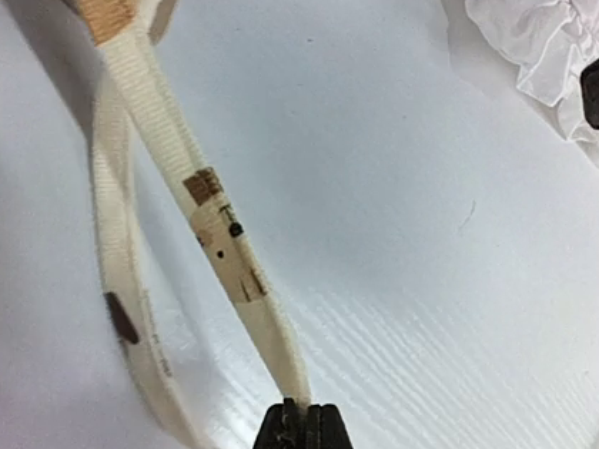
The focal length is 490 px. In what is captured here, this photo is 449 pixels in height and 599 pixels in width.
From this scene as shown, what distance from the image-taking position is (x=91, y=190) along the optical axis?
13.1 cm

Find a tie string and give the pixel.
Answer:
(224, 255)

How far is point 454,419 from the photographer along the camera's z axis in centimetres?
16.4

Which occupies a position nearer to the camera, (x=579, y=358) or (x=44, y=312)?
(x=44, y=312)

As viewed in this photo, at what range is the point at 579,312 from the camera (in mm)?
204

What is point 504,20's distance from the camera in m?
0.186

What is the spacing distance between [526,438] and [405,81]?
0.158 m

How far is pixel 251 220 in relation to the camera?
0.150 metres

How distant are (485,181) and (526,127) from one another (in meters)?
0.048

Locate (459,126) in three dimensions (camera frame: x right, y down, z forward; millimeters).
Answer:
(68, -41, 195)

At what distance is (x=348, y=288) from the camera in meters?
0.158

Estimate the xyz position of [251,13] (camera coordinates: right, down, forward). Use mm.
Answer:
(-18, -77, 166)

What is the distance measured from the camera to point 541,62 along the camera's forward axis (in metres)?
0.177

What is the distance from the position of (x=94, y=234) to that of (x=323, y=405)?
0.260 ft

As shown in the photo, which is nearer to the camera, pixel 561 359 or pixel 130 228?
pixel 130 228

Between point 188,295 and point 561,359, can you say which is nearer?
point 188,295

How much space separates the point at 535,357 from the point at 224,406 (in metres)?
0.133

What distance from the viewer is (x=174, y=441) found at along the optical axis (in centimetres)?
12.6
